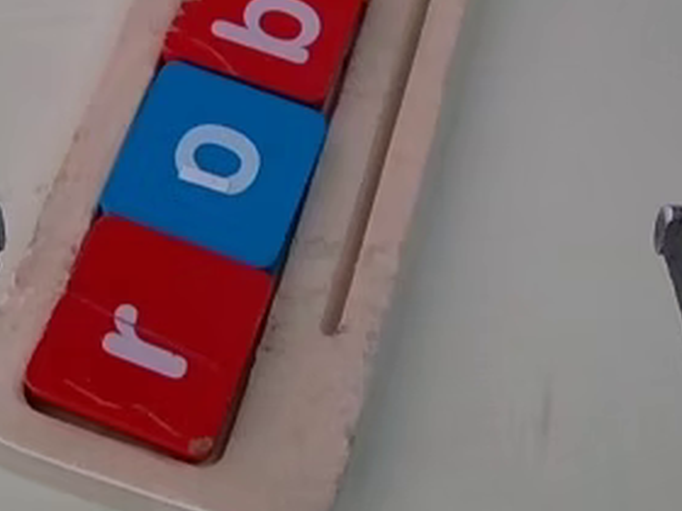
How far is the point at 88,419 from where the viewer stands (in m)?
0.14

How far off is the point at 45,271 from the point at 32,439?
27 millimetres

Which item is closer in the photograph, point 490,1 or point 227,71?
point 227,71

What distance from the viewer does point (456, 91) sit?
0.608ft

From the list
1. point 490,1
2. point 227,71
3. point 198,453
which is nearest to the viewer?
point 198,453

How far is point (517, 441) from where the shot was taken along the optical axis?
6.44 inches

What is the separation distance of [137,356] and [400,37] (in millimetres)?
79

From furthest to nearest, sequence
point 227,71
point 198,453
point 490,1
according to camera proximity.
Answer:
point 490,1 → point 227,71 → point 198,453

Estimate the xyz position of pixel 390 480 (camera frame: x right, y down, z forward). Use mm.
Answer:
(8, 35, 158)

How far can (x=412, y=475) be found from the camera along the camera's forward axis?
15.9 cm

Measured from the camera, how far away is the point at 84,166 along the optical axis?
0.529 ft

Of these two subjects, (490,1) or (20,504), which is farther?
(490,1)

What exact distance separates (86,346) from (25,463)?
0.02 metres

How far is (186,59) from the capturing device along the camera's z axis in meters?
0.17

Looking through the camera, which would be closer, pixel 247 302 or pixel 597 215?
pixel 247 302

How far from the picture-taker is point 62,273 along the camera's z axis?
0.15 meters

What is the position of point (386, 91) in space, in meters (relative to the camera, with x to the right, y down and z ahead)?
(0.008, -0.031, 0.178)

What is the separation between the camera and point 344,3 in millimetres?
176

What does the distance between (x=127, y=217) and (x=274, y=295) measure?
0.03 m

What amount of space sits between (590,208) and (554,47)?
0.04 metres

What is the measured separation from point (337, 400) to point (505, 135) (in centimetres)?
6.2

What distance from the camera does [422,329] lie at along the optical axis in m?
0.17

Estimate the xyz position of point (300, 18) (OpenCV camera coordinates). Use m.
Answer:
(-0.007, -0.044, 0.174)
